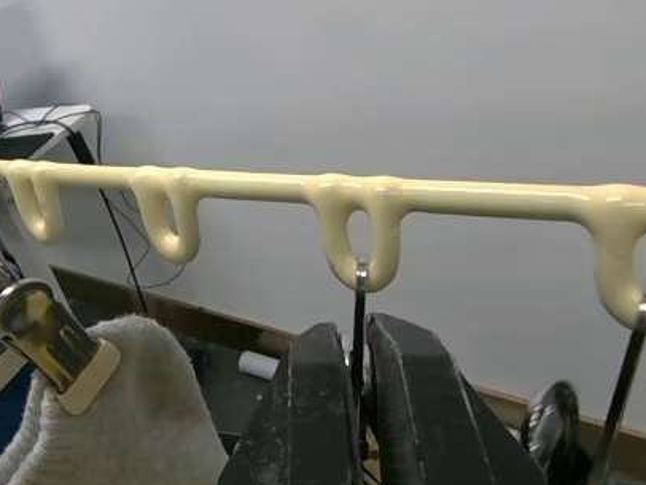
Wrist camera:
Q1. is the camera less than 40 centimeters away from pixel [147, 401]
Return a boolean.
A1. True

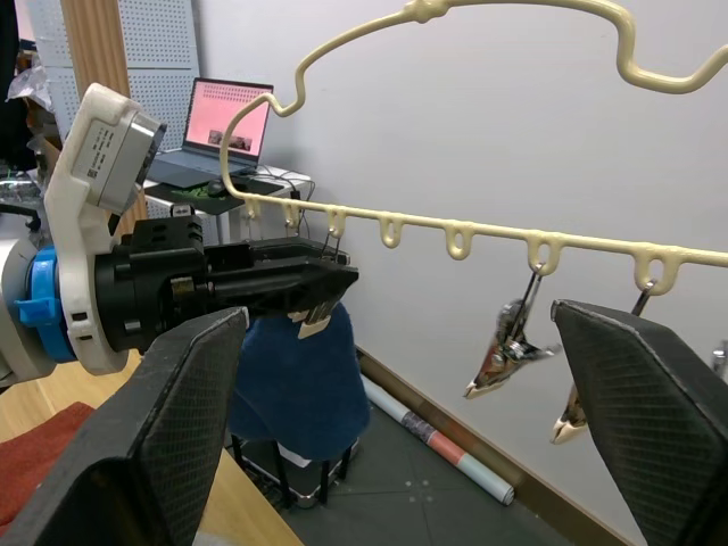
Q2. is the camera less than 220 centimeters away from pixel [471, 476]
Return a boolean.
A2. True

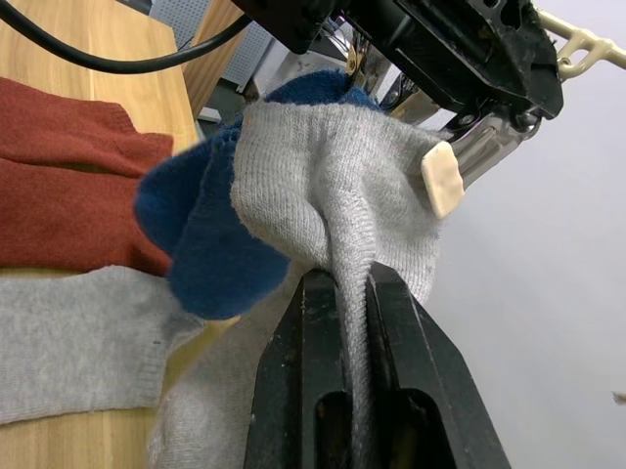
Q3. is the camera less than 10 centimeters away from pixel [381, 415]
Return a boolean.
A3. True

